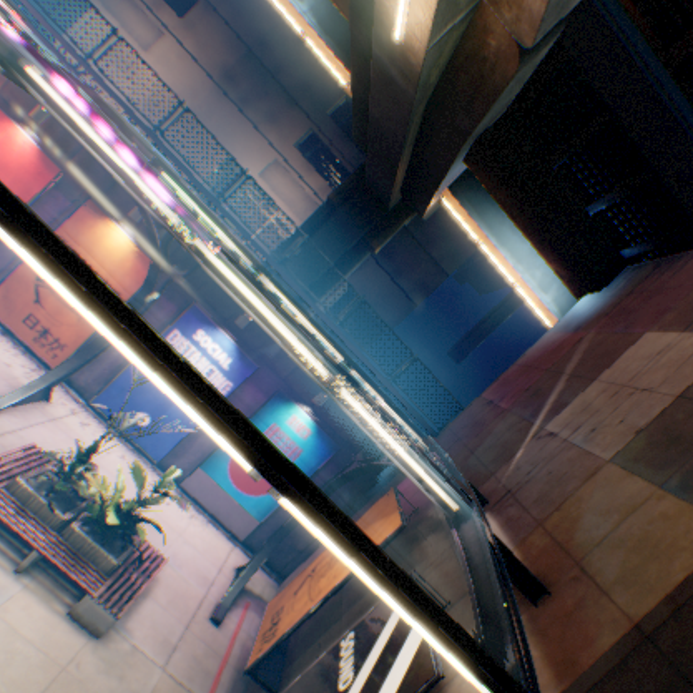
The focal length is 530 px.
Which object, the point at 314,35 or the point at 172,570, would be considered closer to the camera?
the point at 172,570

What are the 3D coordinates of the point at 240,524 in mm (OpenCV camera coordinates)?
(-3318, 5762, 16983)

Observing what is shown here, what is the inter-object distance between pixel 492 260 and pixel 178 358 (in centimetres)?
2067

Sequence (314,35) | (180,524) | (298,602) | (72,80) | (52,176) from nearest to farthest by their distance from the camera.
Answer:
(72,80) < (298,602) < (180,524) < (52,176) < (314,35)

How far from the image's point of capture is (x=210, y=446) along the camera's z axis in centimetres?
1710

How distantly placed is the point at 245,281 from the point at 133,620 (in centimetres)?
860

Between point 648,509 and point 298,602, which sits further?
point 298,602

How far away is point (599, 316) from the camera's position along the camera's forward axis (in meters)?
14.1

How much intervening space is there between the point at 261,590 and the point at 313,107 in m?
31.3

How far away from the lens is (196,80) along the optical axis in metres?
37.6

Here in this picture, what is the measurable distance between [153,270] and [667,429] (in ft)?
40.2

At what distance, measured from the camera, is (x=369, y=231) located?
85.9 ft

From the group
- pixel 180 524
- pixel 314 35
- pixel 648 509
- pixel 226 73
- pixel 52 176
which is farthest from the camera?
pixel 226 73

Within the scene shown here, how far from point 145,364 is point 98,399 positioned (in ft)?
49.9

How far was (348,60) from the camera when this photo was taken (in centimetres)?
2143

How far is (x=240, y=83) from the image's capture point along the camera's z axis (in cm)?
3748

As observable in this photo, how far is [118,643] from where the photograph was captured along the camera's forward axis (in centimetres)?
1035

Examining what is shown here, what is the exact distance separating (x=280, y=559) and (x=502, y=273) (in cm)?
1476

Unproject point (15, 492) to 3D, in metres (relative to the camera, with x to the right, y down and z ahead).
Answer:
(-6.22, 2.89, 10.84)

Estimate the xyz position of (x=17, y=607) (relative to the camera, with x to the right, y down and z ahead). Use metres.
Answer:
(-5.59, 4.56, 9.51)

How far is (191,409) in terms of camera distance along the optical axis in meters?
3.37

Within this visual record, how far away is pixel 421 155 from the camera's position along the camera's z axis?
18269 mm

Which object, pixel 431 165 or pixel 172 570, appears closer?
pixel 172 570
